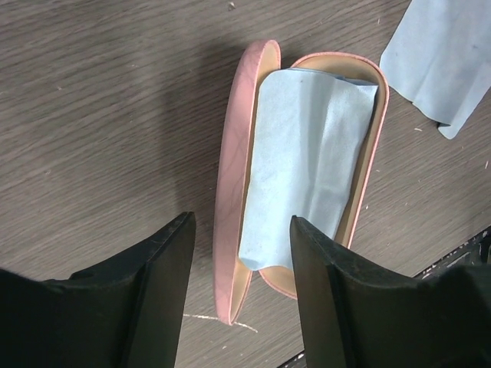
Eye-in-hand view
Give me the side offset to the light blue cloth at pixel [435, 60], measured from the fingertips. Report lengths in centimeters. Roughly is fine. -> right by 15 cm
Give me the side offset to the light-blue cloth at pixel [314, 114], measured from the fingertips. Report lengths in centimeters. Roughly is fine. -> right by 4 cm
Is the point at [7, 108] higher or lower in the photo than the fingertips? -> higher
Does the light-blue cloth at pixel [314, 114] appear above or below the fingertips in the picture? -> above
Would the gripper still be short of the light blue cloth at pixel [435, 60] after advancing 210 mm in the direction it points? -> no
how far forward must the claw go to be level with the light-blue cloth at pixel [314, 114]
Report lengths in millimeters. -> roughly 63 mm
